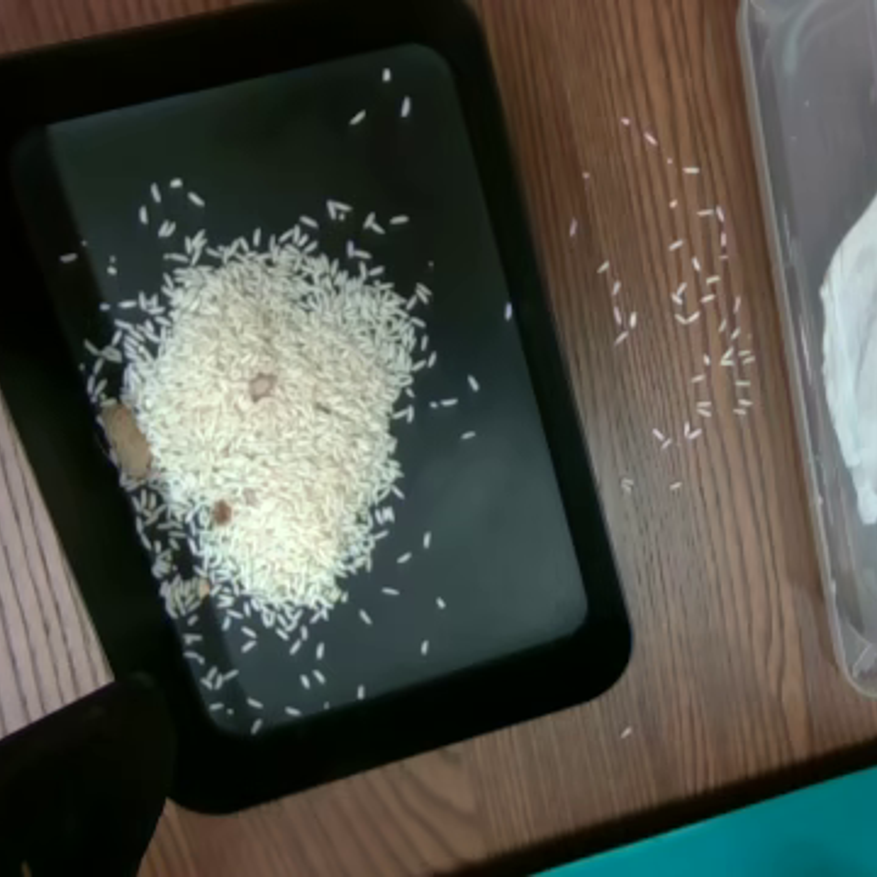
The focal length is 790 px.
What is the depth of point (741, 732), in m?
0.368
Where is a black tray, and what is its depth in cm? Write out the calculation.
Position in the image: (213, 98)
Endpoints: (29, 460), (543, 299)
Size in the image = sqrt((543 - 29)^2 + (460 - 299)^2) = 539 px
Physical size ≈ 20.7 cm
Depth = focal length * physical size / size in the image = 790 * 20.7 / 539 = 30.3 cm
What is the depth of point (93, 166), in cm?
28.8
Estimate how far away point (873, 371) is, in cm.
32.9
